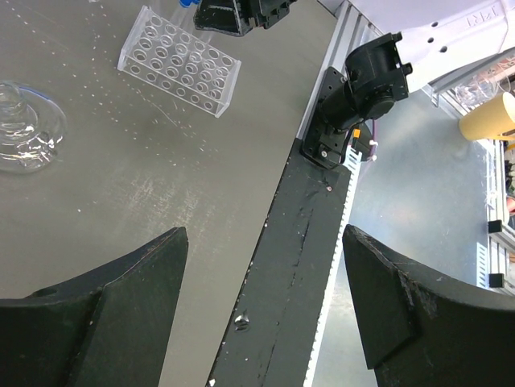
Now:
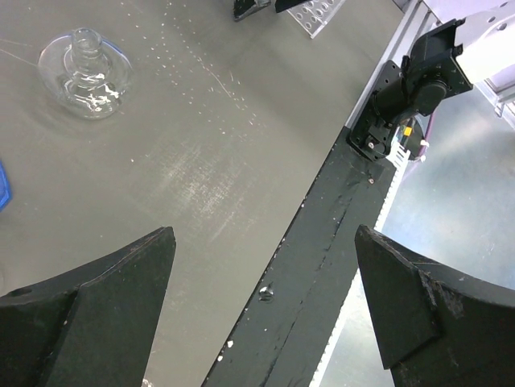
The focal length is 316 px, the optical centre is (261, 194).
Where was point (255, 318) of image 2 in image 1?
[234, 349]
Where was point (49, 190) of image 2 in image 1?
out of view
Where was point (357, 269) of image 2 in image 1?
[328, 279]
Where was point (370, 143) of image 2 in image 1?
[323, 152]
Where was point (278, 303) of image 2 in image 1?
[256, 329]
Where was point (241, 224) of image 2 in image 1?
[206, 256]
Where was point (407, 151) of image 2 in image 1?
[359, 153]
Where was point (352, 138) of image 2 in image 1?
[305, 149]
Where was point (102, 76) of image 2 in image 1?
[31, 129]
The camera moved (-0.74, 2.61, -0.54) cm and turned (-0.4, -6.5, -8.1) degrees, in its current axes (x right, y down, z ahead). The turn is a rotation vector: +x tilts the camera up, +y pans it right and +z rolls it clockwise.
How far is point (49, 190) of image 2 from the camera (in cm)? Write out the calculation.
Match in image 1: out of view, so can't triangulate
Estimated depth ≈ 29.1 cm
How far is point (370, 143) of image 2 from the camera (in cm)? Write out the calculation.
Match in image 1: (323, 152)
Lens distortion: small
Without the rotation = (323, 152) rotated by (0.4, 6.5, 8.1) degrees = (367, 160)
Disparity in y = 160 - 143 = 17 px
Pixels from centre = 160 - 194 = -34 px
Depth = (focal length × move down - pixels from centre × move ahead) / disparity = (316 × 2.61 - (-34) × (-0.54)) / 17 = (824.76 - 18.36) / 17 = 806.4 / 17 = 47.4 cm
